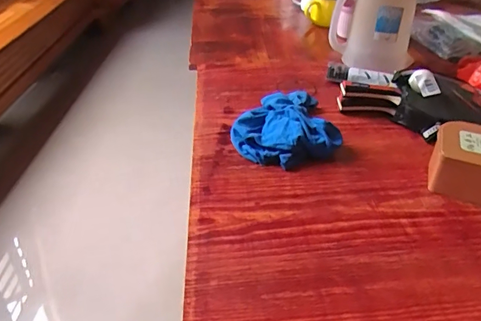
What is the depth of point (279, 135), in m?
0.641
